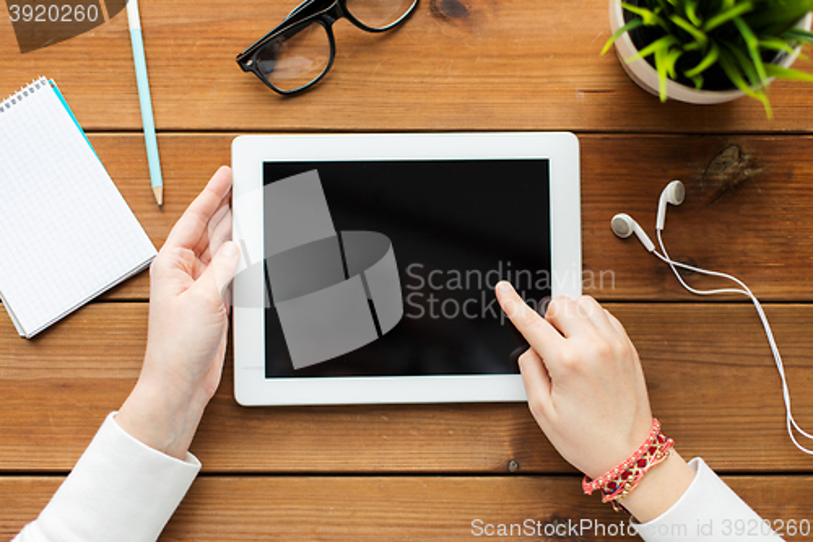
What's the camera depth reading for the point at 755,282? Answer: 425 millimetres.
What is the depth value of the tablet computer? Answer: 404 millimetres.
Are the camera and the earbud at 672,199 less than 200 millimetres apart? Write 1 for yes and 0 for no. Answer: 0
Looking at this photo, what's the depth of the eyeglasses lens at 296,57? Answer: 421 millimetres.
Is the gap between the camera and the red beaded bracelet smaller than 800 millimetres? Write 1 for yes and 0 for no. Answer: 1
For this image, determine the depth of the point at 239,456. Answer: 416 millimetres.
Based on this photo, what's the distance between the tablet computer at 395,262 and the eyeglasses lens at 296,57? Answer: 164 millimetres.
